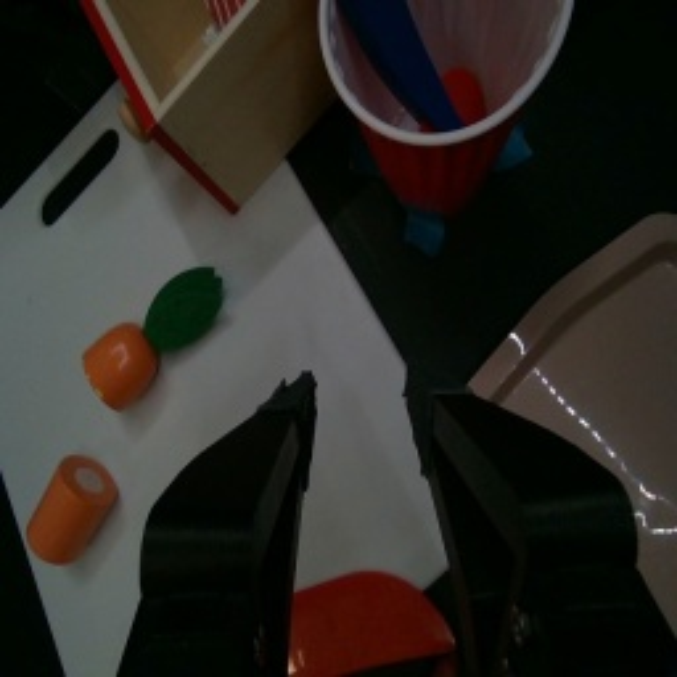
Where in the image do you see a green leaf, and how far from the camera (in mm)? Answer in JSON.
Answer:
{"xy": [181, 308], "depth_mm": 265}

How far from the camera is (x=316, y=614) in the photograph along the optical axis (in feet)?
0.78

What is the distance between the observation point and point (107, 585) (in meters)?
0.27

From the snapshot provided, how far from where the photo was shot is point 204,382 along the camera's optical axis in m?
0.28

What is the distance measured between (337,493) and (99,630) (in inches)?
6.78

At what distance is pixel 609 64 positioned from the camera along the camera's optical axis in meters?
0.25

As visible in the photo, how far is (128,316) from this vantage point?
0.987 ft

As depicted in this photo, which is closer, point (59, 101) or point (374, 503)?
point (374, 503)

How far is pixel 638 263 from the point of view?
22.4 centimetres

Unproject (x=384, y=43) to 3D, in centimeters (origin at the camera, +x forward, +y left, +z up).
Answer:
(18.3, -2.0, 9.7)

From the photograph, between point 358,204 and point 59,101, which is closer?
point 358,204

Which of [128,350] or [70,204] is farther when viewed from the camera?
[70,204]

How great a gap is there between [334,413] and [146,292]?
0.16m

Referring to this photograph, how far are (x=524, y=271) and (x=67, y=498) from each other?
296mm

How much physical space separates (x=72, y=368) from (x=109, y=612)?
0.431ft

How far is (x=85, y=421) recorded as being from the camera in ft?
0.97

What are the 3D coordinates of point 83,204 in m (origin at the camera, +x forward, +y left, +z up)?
(0.328, 0.205, 0.079)

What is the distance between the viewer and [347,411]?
0.832 ft

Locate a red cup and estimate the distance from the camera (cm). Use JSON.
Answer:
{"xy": [429, 175], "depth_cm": 19.0}

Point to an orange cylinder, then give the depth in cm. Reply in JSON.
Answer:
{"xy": [75, 509], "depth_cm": 25.6}
